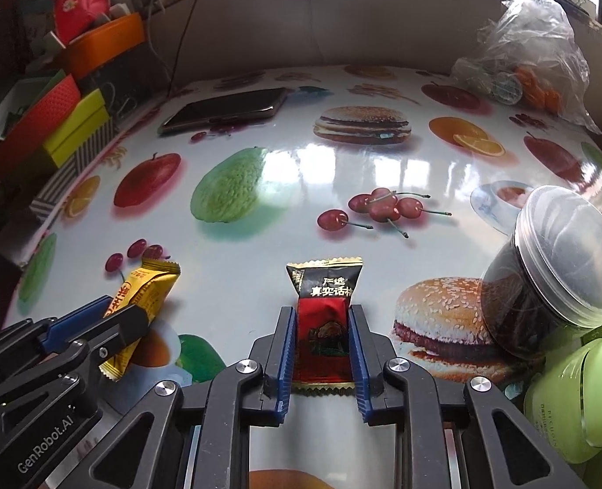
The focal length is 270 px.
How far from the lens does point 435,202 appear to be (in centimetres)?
16.6

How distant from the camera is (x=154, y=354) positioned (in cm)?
13.0

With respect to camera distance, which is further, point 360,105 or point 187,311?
point 360,105

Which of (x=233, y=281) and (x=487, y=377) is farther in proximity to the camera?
(x=233, y=281)

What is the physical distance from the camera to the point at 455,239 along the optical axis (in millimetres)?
146

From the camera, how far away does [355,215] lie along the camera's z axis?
169mm

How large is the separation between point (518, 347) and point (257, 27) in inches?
21.73

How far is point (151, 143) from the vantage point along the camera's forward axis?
0.971ft

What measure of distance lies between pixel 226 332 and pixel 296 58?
474 mm

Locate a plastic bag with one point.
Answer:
[526, 63]

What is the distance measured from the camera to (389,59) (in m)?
0.37

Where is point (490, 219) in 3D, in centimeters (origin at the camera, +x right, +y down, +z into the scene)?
(12.8, -1.7, 15.0)

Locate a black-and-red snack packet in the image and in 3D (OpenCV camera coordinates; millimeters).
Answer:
(323, 318), at (9, 32, 113)

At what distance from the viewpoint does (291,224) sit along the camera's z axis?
0.17 metres

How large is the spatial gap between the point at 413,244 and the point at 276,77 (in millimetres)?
353

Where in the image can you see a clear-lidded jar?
[553,270]

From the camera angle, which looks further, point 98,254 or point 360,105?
point 360,105

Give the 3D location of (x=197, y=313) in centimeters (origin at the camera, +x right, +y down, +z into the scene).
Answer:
(-5.9, 3.9, 14.4)

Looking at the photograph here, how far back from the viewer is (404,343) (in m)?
0.12

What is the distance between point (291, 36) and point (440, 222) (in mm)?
434
